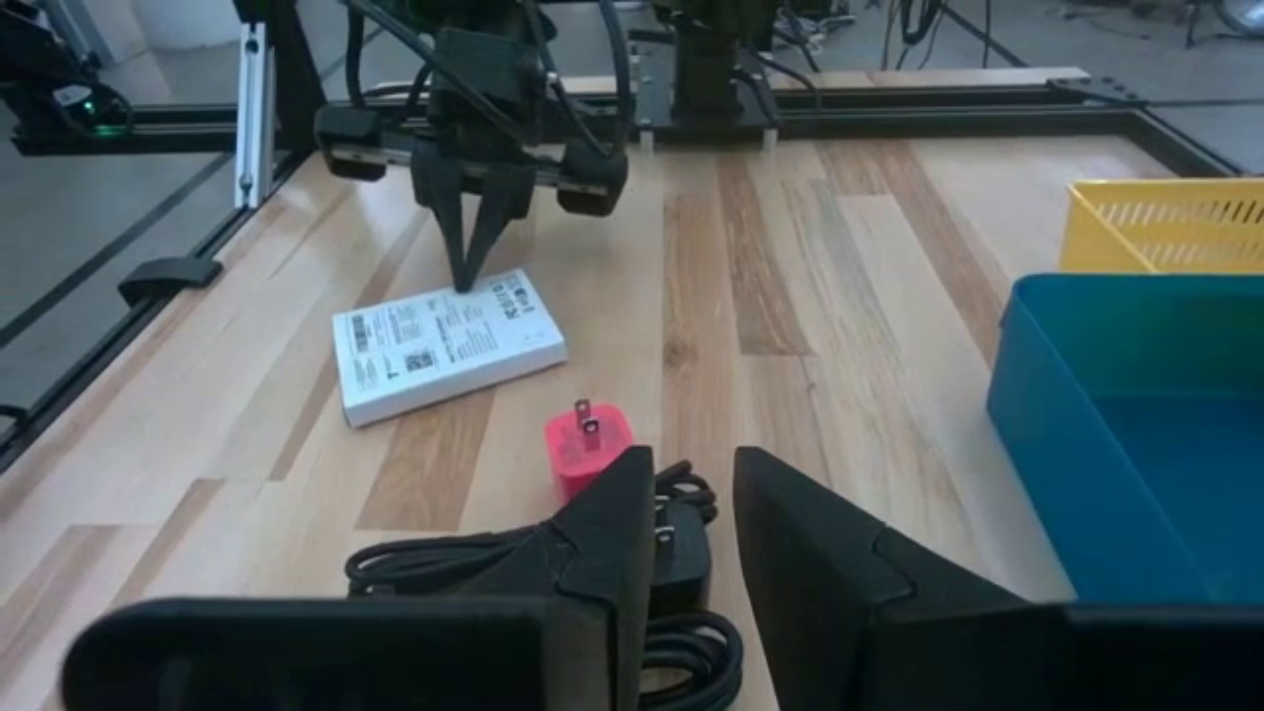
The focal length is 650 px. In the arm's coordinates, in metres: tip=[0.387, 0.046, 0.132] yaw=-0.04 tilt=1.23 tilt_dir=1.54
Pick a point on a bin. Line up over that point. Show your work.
Bin: pixel (1144, 423)
Spot straight below the gripper: below the picture
Offset right in the picture ≈ 0.233 m
Offset up in the picture ≈ 0.145 m
Picture right, in the arm's axes = (cos(yaw), sin(yaw)) = (cos(-0.04), sin(-0.04)) = (0.999, -0.040)
Picture up, in the arm's axes = (-sin(yaw), cos(yaw)) = (0.040, 0.999)
Move = offset right × picture right + offset up × picture up = 0.233 × (0.999, -0.040) + 0.145 × (0.040, 0.999) = (0.239, 0.136) m
Goal = tip + move = (0.387, 0.046) + (0.239, 0.136) = (0.626, 0.182) m
Distance to move = √(0.239² + 0.136²) = 0.275 m
Already lined up (within 0.02 m)? 0.275 ≥ 0.02, so no
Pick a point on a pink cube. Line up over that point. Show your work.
Pink cube: pixel (587, 449)
Spot straight below the gripper: below the picture
Offset right in the picture ≈ -0.031 m
Offset up in the picture ≈ 0.103 m
Picture right, in the arm's axes = (cos(yaw), sin(yaw)) = (cos(-0.04), sin(-0.04)) = (0.999, -0.040)
Picture up, in the arm's axes = (-sin(yaw), cos(yaw)) = (0.040, 0.999)
Move = offset right × picture right + offset up × picture up = -0.031 × (0.999, -0.040) + 0.103 × (0.040, 0.999) = (-0.027, 0.104) m
Goal = tip + move = (0.387, 0.046) + (-0.027, 0.104) = (0.360, 0.150) m
Distance to move = √((-0.027)² + 0.104²) = 0.107 m
Already lined up (within 0.02 m)? 0.107 ≥ 0.02, so no
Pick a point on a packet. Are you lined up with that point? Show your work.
Packet: pixel (449, 344)
Spot straight below the gripper: below the picture
Offset right in the picture ≈ -0.114 m
Offset up in the picture ≈ 0.201 m
Picture right, in the arm's axes = (cos(yaw), sin(yaw)) = (cos(-0.04), sin(-0.04)) = (0.999, -0.040)
Picture up, in the arm's axes = (-sin(yaw), cos(yaw)) = (0.040, 0.999)
Move = offset right × picture right + offset up × picture up = -0.114 × (0.999, -0.040) + 0.201 × (0.040, 0.999) = (-0.106, 0.205) m
Goal = tip + move = (0.387, 0.046) + (-0.106, 0.205) = (0.281, 0.251) m
Distance to move = √((-0.106)² + 0.205²) = 0.231 m
Lined up (within 0.02 m)? 0.231 ≥ 0.02, so no
